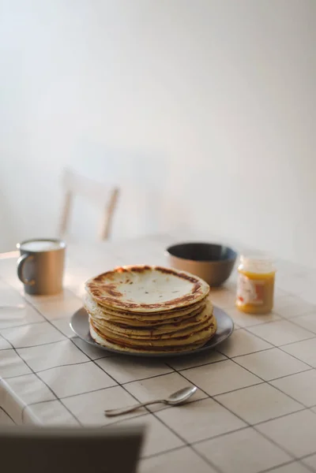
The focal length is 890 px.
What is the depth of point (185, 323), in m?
1.379
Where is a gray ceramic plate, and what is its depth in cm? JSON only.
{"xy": [209, 345], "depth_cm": 138.2}
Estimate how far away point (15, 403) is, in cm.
124.8
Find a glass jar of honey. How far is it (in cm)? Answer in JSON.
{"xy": [255, 285], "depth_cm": 155.5}
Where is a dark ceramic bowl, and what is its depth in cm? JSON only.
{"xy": [203, 260], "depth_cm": 178.7}
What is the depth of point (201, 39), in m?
2.124
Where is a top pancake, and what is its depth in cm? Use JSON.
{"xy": [147, 288], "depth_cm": 149.5}
